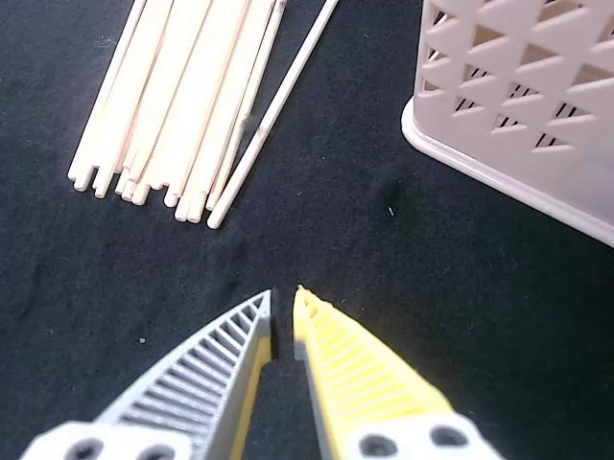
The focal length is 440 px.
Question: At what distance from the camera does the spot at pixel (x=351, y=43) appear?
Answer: Roughly 8.6in.

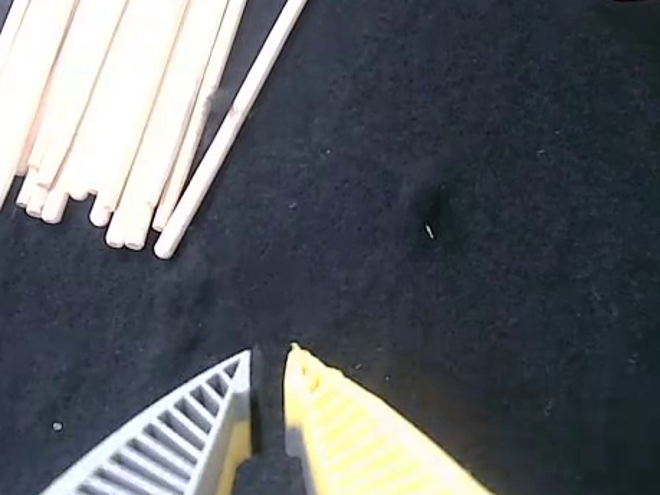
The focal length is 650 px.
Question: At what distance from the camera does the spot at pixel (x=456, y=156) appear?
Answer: Roughly 7.5in.

